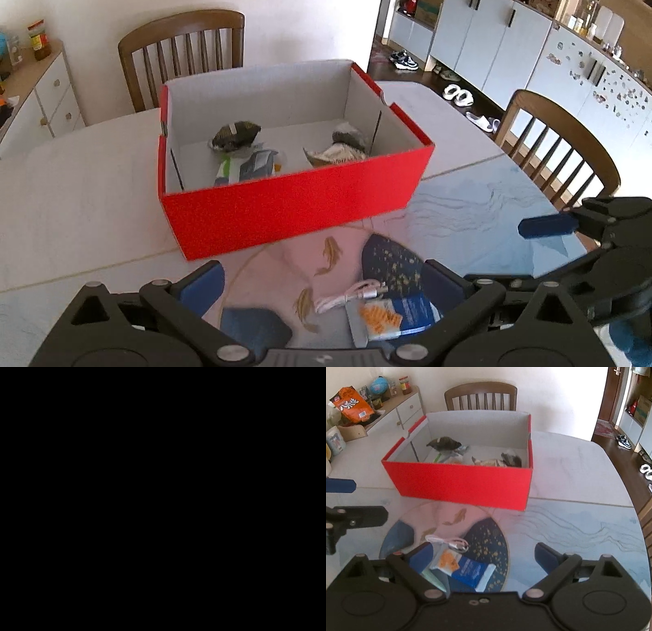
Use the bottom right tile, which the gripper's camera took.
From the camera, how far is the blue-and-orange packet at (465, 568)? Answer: I'd say 24.4 cm.
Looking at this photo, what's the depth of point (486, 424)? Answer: 40.7 cm from the camera.
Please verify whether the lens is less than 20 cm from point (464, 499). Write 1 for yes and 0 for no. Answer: 0
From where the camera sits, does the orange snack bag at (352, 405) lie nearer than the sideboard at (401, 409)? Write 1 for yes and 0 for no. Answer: 1
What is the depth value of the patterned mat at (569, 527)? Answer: 29.6 cm from the camera.
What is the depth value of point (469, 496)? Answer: About 31.3 cm from the camera.
